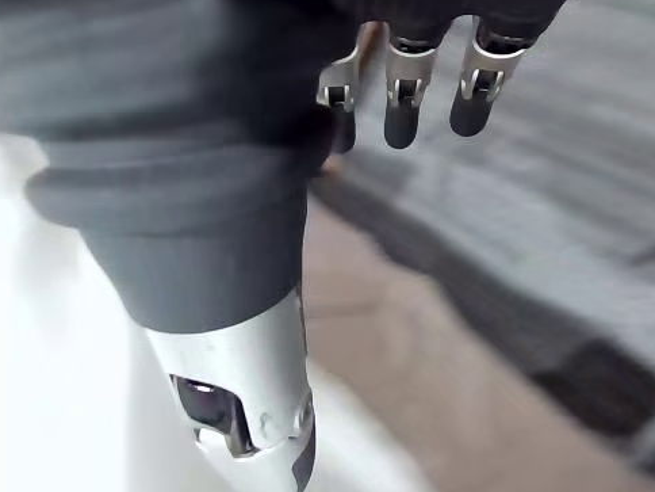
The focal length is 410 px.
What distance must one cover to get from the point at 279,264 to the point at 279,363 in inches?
0.84

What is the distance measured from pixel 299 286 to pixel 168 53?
0.047 meters

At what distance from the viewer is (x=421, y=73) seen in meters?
0.159

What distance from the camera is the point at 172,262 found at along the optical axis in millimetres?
63

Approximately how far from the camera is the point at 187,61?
0.153ft

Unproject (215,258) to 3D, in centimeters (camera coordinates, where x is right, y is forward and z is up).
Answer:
(-1.7, 6.4, -0.2)

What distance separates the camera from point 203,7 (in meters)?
0.044

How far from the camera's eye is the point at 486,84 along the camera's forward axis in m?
0.143

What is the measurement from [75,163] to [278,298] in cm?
3.7

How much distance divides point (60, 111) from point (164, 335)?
0.128ft

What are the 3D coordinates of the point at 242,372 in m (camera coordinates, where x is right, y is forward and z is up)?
(-0.015, 0.076, -0.023)

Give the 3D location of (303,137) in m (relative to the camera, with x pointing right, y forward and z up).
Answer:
(-0.003, 0.061, 0.016)

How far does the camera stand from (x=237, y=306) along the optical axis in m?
0.070

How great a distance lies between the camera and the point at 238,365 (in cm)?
7.5

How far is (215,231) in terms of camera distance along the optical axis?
0.061m

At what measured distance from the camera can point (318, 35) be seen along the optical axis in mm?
55

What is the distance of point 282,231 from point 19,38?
41mm

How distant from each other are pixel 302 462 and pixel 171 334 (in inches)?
1.82
